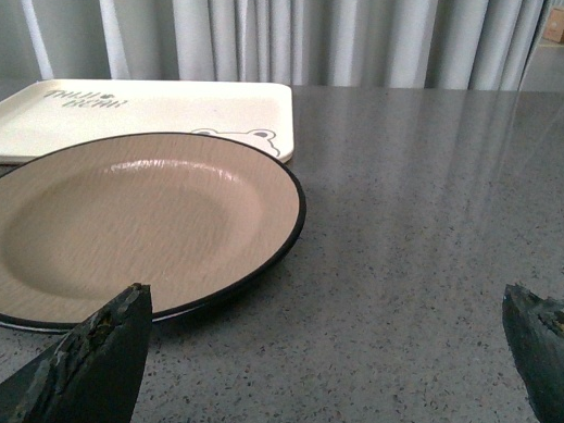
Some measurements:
(1) How far ahead of the fingertips, in the direction they point, is the plate at [182, 213]? Answer in a sentence.
Solution: Moving straight along its axis, the tool tip reaches the level of the plate at [182, 213] after 20.5 centimeters.
(2) What's the left-right separation from the fingertips to the plate at [182, 213]? Answer in a sentence.
Solution: For the fingers to line up with the plate at [182, 213], the hand should shift 8.6 centimeters to the left.
